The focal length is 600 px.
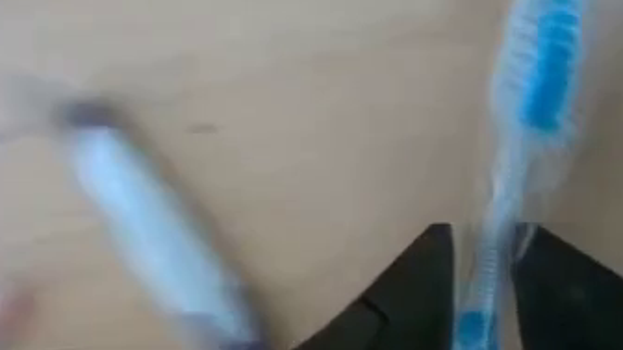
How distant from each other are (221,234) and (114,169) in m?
0.030

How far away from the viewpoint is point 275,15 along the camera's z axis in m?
0.131

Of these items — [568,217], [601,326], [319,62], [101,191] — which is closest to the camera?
[601,326]

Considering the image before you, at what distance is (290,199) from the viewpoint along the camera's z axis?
13.5 cm

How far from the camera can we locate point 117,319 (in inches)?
6.48

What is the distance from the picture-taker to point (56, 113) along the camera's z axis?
0.540 ft

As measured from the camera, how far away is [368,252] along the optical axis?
128mm

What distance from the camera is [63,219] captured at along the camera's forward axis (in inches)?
6.63

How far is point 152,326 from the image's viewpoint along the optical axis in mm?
159

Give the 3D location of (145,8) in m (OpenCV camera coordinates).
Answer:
(-0.038, -0.039, 0.147)

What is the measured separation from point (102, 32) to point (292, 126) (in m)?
0.055

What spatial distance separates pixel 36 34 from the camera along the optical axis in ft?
0.538

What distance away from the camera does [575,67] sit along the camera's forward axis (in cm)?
10.2

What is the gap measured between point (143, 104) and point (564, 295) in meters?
0.111

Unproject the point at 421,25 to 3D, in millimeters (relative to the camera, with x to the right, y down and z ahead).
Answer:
(22, -30, 115)

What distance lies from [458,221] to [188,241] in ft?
0.207

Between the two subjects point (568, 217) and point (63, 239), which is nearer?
point (568, 217)

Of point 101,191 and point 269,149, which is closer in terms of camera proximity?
point 269,149

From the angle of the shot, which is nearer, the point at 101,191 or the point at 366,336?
the point at 366,336

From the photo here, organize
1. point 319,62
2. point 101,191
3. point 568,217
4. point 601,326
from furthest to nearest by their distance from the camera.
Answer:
1. point 101,191
2. point 319,62
3. point 568,217
4. point 601,326

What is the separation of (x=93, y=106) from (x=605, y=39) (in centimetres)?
12.0

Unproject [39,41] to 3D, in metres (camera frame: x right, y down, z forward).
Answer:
(-0.067, -0.034, 0.164)

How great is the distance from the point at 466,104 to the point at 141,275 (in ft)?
0.302
